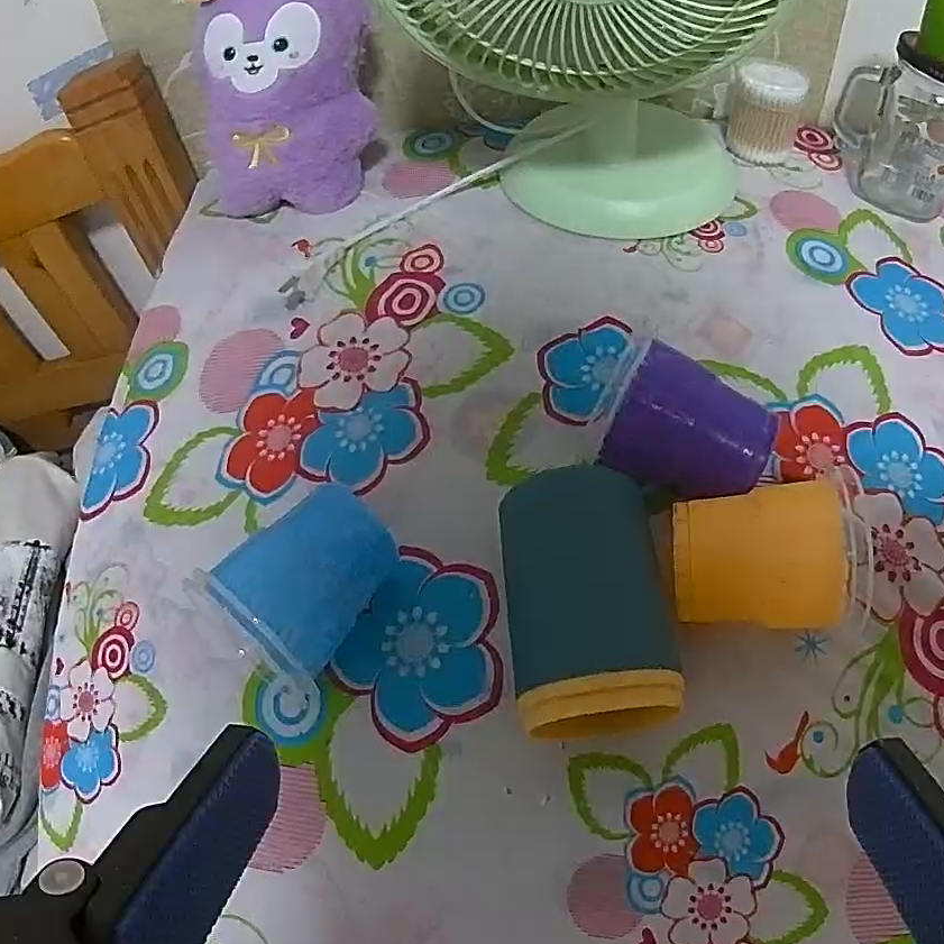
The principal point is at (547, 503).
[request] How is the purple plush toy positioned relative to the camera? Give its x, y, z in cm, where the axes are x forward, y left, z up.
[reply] [34.0, 18.6, 34.2]
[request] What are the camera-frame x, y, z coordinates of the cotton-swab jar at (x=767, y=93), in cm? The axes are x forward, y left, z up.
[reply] [42.2, -15.5, 32.8]
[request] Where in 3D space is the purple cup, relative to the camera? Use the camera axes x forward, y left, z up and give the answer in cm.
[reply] [29.9, -5.6, 4.4]
